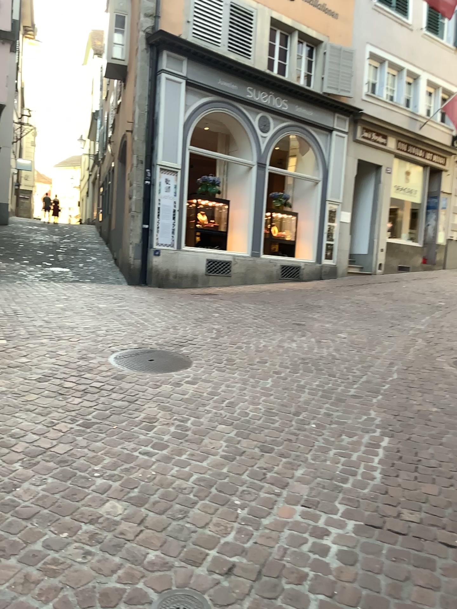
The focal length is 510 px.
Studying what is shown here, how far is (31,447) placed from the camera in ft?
8.73

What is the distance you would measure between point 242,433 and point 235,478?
55 centimetres

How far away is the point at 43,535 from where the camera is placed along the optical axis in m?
2.00

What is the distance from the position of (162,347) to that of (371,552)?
303 centimetres

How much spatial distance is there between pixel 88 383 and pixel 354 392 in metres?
2.04

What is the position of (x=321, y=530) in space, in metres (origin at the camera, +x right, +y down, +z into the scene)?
(0.40, 1.00, 2.17)

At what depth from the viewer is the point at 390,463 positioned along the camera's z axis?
2.80 m

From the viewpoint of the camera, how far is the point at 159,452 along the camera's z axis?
2.75 metres

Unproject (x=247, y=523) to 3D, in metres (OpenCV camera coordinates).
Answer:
(0.09, 0.98, 2.19)

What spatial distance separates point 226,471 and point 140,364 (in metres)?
1.78

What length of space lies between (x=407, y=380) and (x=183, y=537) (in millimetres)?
2855

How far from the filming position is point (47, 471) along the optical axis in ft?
8.03

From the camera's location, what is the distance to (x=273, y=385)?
13.3 ft

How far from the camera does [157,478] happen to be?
2.48 metres

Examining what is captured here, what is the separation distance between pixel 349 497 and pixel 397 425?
1.05 meters

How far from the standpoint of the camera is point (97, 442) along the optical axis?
109 inches

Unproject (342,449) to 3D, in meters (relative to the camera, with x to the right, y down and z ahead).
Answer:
(0.68, 0.89, 2.98)

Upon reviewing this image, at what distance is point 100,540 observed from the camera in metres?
1.99
